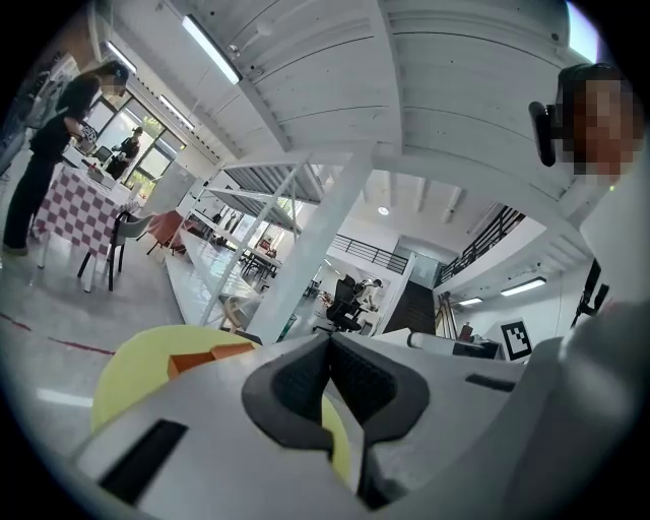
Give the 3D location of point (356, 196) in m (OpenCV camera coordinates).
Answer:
(0.373, -0.692, 1.677)

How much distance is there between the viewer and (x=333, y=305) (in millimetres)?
2396

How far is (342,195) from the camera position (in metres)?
1.474

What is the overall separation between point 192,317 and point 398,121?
264.4 cm

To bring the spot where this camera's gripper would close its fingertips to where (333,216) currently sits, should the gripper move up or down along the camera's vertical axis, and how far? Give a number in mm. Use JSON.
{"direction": "up", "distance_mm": 442}

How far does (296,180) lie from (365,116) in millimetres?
1112

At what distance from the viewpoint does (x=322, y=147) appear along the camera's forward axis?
1.995 meters

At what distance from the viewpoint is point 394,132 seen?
48.57 inches

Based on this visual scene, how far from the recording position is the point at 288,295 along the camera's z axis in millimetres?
1328

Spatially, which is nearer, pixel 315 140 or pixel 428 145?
pixel 428 145

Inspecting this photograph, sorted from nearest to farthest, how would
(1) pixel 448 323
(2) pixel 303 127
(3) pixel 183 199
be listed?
(2) pixel 303 127 < (1) pixel 448 323 < (3) pixel 183 199

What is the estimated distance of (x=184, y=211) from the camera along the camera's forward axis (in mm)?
3626

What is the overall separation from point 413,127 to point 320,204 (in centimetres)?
132.9

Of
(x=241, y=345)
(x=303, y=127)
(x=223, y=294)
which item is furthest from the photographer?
(x=303, y=127)

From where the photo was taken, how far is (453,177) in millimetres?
1228

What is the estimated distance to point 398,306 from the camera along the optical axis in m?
2.635

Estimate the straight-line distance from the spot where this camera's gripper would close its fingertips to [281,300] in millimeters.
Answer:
1272

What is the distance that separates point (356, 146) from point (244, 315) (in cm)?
247.9

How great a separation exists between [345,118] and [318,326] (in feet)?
9.995

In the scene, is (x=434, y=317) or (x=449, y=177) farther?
(x=434, y=317)

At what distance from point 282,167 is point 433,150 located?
1.658 m

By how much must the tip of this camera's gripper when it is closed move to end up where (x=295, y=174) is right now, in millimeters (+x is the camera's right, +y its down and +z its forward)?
(-248, -741, 1071)

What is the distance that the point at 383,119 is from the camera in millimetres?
1314

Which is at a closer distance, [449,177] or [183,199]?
[449,177]

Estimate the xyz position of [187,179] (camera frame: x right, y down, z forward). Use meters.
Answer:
(-3.966, -2.270, 3.346)

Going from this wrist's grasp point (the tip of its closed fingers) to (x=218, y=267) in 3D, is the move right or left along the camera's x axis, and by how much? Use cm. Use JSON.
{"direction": "left", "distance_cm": 123.1}

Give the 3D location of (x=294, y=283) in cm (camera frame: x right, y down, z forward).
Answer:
(-26.4, 23.3, 133.4)
